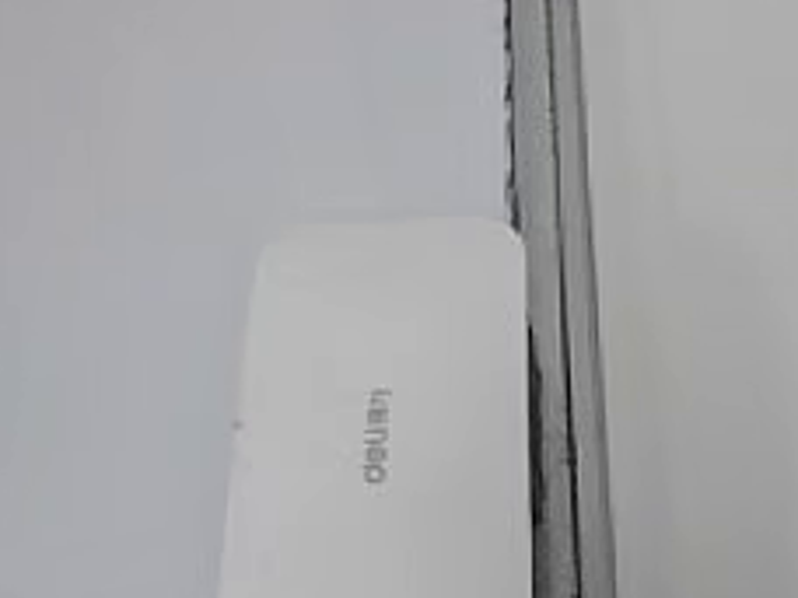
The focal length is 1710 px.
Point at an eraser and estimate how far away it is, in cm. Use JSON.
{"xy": [379, 487], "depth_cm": 35.1}
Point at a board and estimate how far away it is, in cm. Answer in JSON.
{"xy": [85, 400], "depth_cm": 39.8}
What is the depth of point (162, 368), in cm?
40.1
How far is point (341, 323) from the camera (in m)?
0.379
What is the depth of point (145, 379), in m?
0.400
